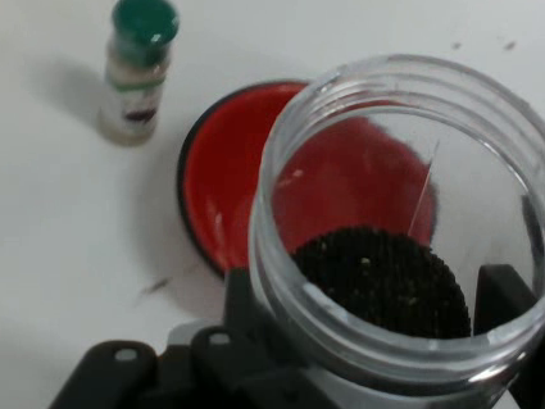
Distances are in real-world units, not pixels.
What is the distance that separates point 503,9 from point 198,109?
10.99 inches

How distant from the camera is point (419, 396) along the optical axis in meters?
0.150

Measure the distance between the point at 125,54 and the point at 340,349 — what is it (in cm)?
31.4

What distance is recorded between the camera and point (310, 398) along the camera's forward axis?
11.6 centimetres

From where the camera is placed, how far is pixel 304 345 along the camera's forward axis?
151mm

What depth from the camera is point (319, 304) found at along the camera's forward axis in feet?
0.475

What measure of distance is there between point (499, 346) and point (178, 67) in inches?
16.80

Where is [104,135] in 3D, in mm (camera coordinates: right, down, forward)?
(-108, -44, 494)

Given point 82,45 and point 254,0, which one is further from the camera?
point 254,0

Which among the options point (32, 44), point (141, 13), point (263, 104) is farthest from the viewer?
point (32, 44)

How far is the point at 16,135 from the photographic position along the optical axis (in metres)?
0.484

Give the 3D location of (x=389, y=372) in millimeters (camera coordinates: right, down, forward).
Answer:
(22, 31, 145)

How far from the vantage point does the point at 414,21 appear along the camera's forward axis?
61.4cm

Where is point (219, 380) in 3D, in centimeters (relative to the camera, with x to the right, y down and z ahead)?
(-0.9, 3.0, 13.0)

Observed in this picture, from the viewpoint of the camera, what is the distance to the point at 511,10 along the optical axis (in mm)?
643

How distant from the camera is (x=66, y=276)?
17.65 inches

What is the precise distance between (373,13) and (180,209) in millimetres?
274

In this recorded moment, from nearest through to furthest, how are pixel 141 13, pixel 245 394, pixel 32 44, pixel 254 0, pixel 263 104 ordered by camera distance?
pixel 245 394 < pixel 141 13 < pixel 263 104 < pixel 32 44 < pixel 254 0

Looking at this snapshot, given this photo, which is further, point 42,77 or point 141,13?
point 42,77

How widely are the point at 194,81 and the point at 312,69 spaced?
0.090 meters

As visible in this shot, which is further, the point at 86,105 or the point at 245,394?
the point at 86,105

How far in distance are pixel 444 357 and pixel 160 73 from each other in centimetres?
33.7

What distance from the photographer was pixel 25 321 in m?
0.430
